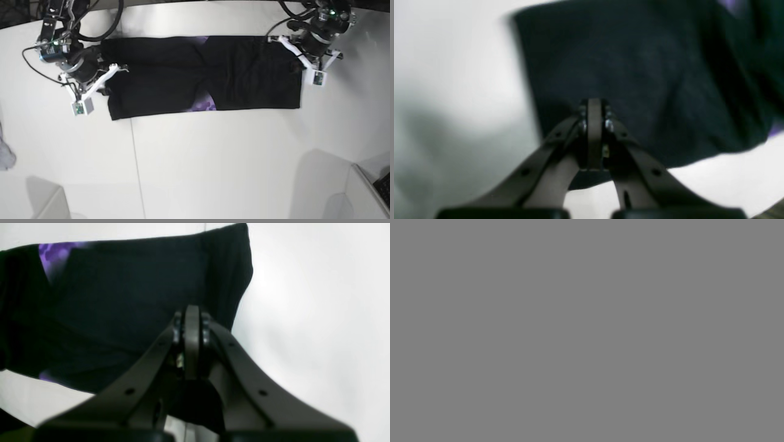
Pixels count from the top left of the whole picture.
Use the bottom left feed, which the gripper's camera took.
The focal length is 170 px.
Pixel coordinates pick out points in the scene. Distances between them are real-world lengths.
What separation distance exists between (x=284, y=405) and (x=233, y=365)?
0.023 meters

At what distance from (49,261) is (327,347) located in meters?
0.392

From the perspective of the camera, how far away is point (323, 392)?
20.5 cm

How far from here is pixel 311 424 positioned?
46mm

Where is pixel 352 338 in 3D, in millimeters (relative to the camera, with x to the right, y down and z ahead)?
(193, 7, 203)

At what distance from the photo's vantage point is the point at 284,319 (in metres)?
0.212

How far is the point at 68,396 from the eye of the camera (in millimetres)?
239

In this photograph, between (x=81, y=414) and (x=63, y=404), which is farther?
(x=63, y=404)

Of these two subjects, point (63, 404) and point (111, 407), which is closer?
point (111, 407)

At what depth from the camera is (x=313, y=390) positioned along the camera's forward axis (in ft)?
0.672

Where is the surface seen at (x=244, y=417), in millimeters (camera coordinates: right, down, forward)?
(18, 30, 60)

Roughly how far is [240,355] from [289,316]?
0.554 feet

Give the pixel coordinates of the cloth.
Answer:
(121, 299)

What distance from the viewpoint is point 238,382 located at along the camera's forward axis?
63 mm

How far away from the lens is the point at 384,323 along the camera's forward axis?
0.201 m

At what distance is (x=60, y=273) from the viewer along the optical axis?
0.234 metres

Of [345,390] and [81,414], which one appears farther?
[345,390]

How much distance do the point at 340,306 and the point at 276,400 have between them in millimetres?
222
